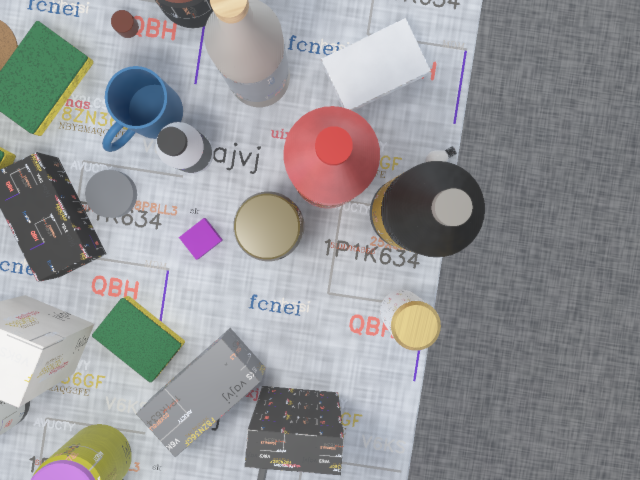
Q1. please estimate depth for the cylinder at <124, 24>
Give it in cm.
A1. approximately 84.0 cm

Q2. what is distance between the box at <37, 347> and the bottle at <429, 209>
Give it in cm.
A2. approximately 41.8 cm

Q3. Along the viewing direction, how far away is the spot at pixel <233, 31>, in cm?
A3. approximately 60.8 cm

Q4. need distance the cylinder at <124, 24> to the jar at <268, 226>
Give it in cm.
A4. approximately 31.1 cm

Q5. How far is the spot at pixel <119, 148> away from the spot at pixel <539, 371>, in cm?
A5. approximately 122.2 cm

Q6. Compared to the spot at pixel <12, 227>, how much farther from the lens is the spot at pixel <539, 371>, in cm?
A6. approximately 88.9 cm

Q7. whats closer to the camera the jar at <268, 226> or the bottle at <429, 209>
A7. the bottle

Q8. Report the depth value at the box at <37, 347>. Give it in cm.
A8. approximately 71.0 cm

